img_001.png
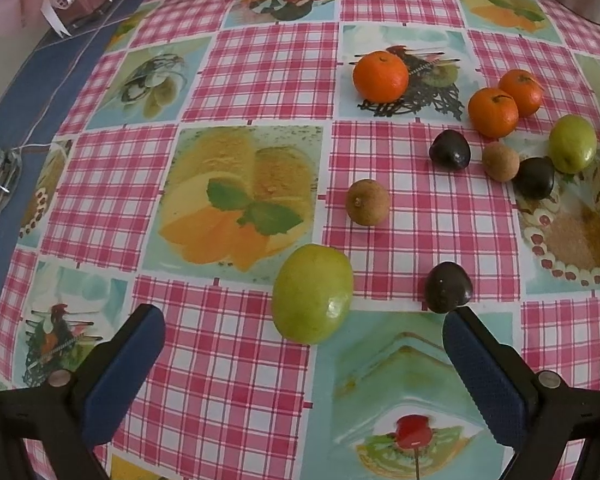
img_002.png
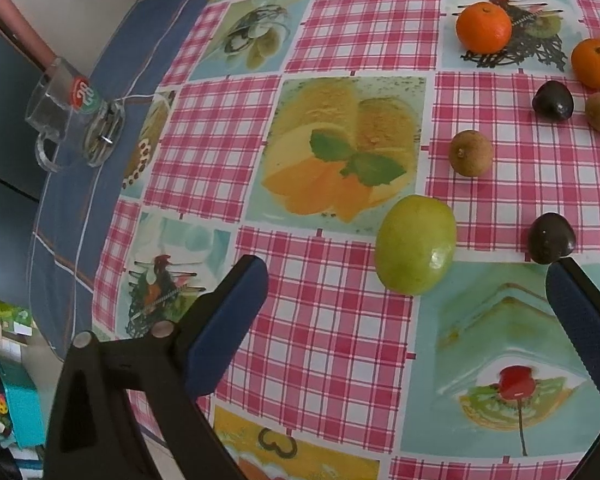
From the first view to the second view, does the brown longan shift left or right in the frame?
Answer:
Right.
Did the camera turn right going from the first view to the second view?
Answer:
No.
